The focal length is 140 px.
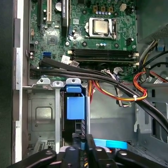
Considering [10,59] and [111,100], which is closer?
[10,59]

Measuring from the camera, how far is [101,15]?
0.32 metres

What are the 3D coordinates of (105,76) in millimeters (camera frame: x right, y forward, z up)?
(39, 253, 13)

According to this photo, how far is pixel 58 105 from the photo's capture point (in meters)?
0.16

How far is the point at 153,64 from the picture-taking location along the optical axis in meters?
0.35

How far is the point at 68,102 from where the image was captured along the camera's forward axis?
158 millimetres

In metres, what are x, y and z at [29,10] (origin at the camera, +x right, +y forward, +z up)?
(-0.119, 0.295, 0.161)

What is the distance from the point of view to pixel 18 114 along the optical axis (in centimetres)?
13.8

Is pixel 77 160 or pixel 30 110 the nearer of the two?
pixel 77 160

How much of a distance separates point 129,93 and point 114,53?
0.11m

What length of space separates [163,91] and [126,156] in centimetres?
19.5

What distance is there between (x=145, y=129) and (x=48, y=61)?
9.12 inches

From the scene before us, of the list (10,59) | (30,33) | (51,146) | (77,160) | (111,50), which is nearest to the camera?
(77,160)

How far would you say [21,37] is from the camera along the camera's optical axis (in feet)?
0.47

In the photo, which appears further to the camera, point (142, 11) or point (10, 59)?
point (142, 11)

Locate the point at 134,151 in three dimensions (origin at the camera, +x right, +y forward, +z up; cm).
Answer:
(10.3, 28.5, -13.6)

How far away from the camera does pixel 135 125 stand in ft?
0.92

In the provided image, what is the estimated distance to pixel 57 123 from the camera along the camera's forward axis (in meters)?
0.16

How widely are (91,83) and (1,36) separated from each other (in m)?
0.16

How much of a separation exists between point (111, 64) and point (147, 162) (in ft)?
0.76

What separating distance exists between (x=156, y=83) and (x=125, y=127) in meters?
0.13

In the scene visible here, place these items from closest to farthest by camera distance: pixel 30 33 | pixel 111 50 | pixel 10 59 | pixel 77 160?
1. pixel 77 160
2. pixel 10 59
3. pixel 30 33
4. pixel 111 50

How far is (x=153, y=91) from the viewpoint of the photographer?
28.2cm
